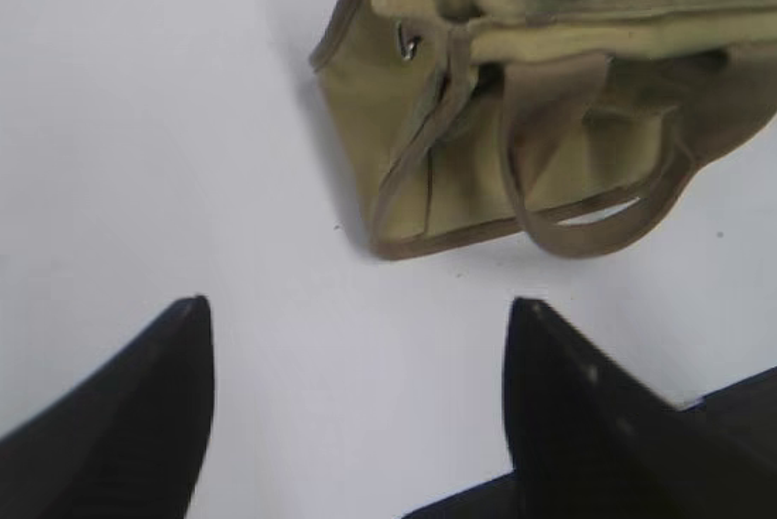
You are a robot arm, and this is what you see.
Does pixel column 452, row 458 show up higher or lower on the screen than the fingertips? lower
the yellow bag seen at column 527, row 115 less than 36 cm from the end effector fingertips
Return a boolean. true
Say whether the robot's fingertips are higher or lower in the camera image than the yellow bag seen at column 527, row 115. lower
